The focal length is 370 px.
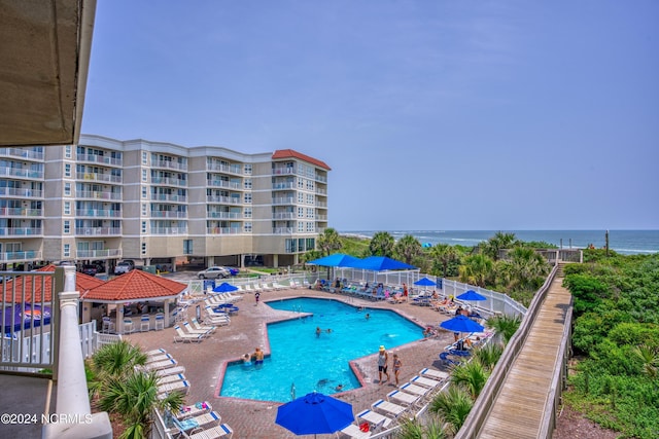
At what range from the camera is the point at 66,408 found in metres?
2.10

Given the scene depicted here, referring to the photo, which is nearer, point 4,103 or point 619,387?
point 4,103

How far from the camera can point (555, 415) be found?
9.53 m

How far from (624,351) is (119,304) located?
72.7 ft

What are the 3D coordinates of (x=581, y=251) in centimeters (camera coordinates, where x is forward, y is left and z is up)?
(3350, -2270, -288)

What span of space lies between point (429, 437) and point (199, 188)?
149ft

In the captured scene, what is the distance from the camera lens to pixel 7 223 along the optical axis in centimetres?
3791

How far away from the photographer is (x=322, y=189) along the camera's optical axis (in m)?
58.3

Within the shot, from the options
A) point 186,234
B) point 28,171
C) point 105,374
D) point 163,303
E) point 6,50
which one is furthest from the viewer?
point 186,234

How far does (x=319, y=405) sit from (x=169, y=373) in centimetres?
711

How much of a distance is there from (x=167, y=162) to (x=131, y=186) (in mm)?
5036

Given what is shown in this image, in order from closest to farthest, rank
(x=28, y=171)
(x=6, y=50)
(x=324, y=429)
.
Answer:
(x=6, y=50) < (x=324, y=429) < (x=28, y=171)

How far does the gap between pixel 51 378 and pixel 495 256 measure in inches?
1467

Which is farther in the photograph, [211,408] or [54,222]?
[54,222]

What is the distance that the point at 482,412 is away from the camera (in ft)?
26.3

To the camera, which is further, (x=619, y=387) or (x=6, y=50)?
(x=619, y=387)

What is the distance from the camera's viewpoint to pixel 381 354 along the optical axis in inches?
571

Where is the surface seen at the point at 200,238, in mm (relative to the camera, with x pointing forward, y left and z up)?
(47469, 16512, -2368)

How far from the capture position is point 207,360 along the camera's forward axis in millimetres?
15992

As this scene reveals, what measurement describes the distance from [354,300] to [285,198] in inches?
941

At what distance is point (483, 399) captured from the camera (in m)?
8.30

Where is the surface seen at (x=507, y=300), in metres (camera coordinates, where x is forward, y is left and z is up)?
(21.89, -10.47, -4.79)

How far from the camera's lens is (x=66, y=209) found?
3988 cm
